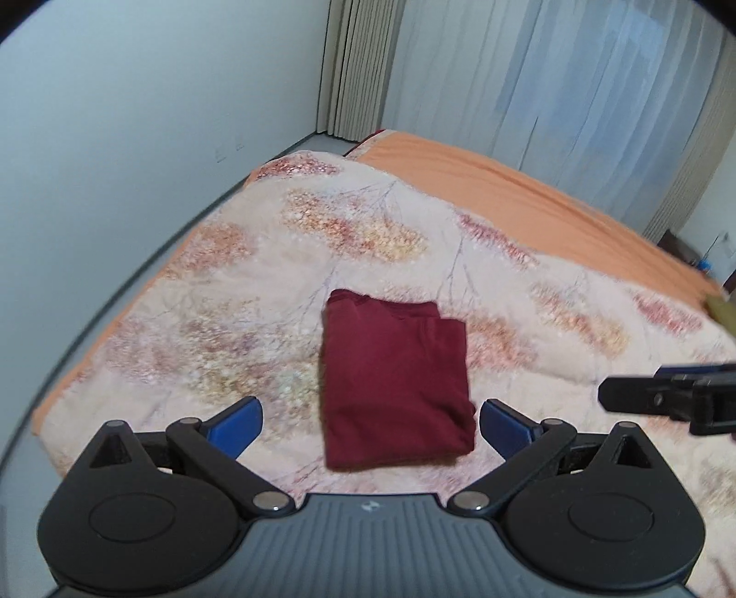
How much distance separates the camera from the pale wall at column 138, row 115? [m] Round it. -> 0.92
So how far away from us is the flowered quilt at column 230, row 295 in this picture? [m] Round it. -> 0.53
Estimate the true distance between the flowered quilt at column 230, row 295 and the pale wall at column 138, row 115. [m] Round it. -> 1.06
Where along the depth axis is the dark red garment at column 396, row 382, counting from the camera? [m] Round it. -> 0.46
